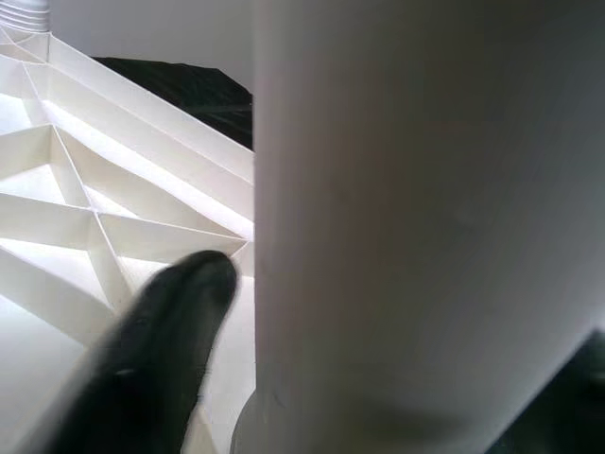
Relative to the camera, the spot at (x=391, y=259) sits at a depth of 6.4 cm.
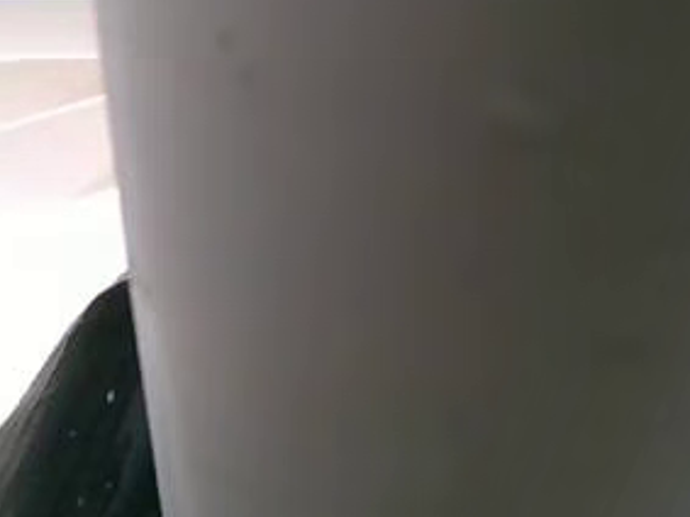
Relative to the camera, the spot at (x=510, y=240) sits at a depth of 5.5 cm.
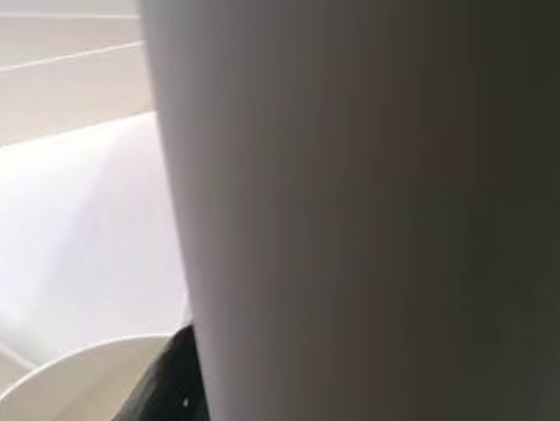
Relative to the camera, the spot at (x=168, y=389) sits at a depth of 6.6 cm.
